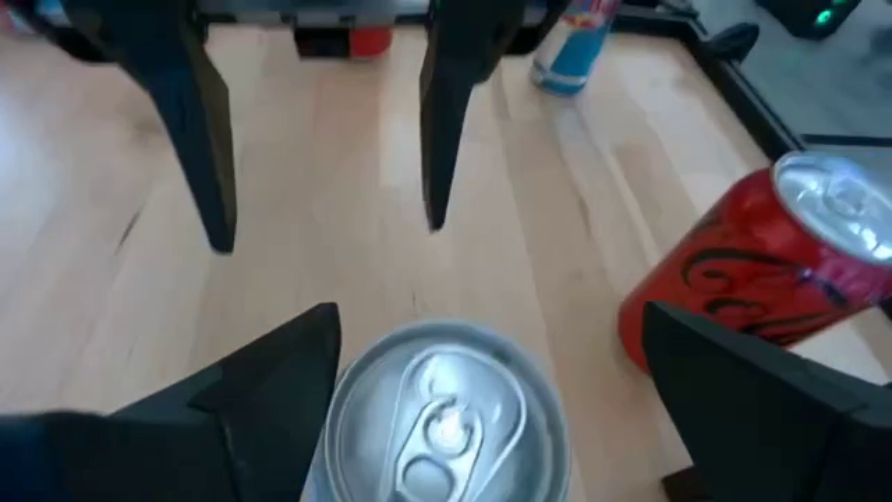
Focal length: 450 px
the blue can seen at (572,46) sideways correction (centimetres; count right as positive): +9.1
the blue can seen at (572,46) forward offset from the jaw tips along the approach axis (centimetres): 30.5
